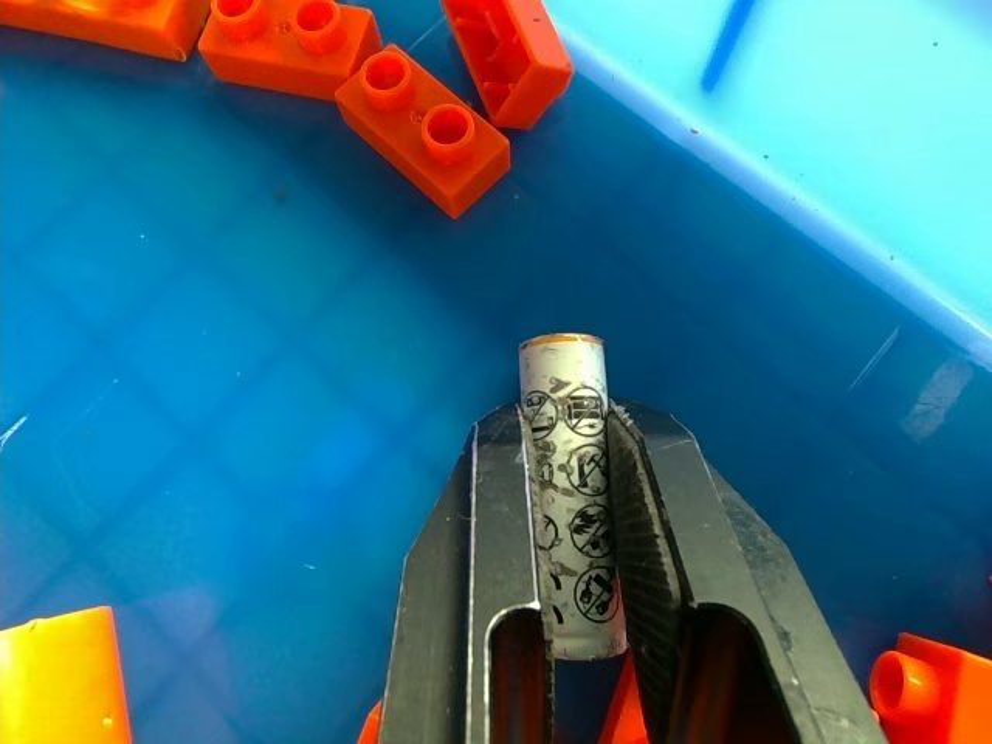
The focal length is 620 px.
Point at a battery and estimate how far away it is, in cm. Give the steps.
Location: (569, 490)
Opposite edges: (559, 333), (583, 659)
Span in pixels = √((583 − 559)² + (659 − 333)²) = 327 px
True span ≈ 4.6 cm
Distance = focal length × true span ÷ span in pixels = 620 × 4.6 ÷ 327 = 8.7 cm
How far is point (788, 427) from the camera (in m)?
0.10
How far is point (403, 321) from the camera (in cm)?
10.6
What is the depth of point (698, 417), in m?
0.10
